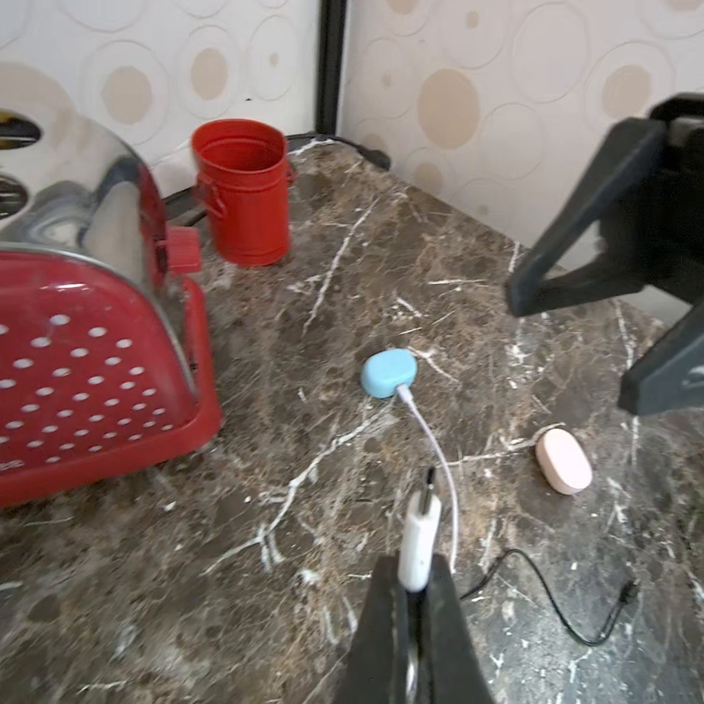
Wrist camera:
I need the width of the red bucket.
A) 9.0 cm
B) 38.0 cm
C) 18.5 cm
Answer:
A
